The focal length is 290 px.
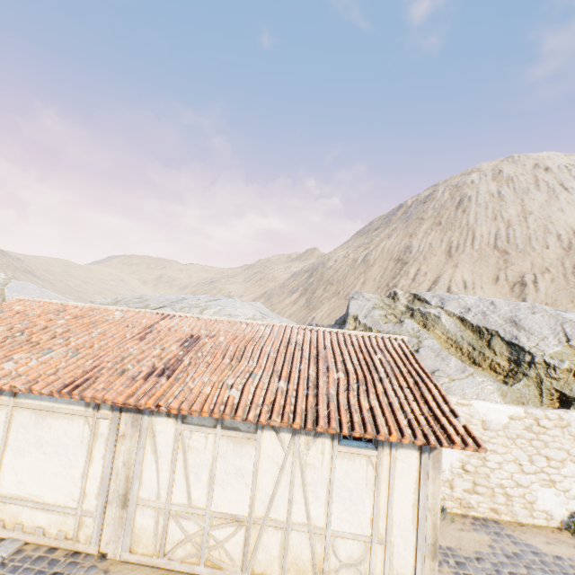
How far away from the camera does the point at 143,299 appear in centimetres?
2161

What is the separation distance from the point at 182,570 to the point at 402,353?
20.7 ft

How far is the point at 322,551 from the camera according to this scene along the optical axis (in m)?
5.09

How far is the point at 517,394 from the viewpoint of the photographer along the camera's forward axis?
33.7ft

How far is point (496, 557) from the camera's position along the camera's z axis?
632 cm

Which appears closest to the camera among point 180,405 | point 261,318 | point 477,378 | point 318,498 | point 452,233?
point 180,405

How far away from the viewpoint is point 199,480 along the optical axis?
538 centimetres

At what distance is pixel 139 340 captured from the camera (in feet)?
22.6

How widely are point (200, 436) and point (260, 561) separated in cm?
239

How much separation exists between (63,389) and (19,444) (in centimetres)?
219

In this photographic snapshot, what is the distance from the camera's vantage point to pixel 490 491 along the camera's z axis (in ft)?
25.6

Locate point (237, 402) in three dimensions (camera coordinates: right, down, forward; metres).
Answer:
(-0.86, 1.98, 4.96)

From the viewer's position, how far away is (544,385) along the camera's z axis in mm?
10180

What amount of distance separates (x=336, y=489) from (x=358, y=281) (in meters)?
43.9

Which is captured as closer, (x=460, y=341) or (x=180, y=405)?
(x=180, y=405)

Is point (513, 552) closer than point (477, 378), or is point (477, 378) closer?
point (513, 552)

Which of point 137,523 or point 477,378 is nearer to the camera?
point 137,523

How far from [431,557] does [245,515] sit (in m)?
3.29

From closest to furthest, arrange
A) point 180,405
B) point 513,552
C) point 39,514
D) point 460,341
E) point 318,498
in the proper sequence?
point 180,405 < point 318,498 < point 39,514 < point 513,552 < point 460,341

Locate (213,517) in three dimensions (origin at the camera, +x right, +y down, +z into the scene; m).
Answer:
(-1.36, 4.24, 5.29)

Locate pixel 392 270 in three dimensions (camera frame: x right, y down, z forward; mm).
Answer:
(16713, -2654, 45906)

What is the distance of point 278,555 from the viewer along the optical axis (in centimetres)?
513

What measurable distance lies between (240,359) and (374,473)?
3.38 metres
